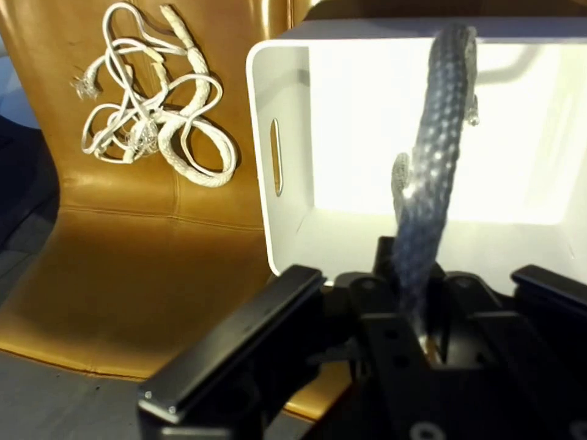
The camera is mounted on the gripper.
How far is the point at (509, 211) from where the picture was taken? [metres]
It's 0.602 metres away.
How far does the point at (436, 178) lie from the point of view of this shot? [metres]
I'd say 0.133 metres.
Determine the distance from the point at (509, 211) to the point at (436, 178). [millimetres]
About 533 millimetres apart.
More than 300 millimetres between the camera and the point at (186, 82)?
yep
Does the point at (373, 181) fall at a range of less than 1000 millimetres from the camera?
yep
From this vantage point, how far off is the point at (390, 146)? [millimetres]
The depth is 584 millimetres.
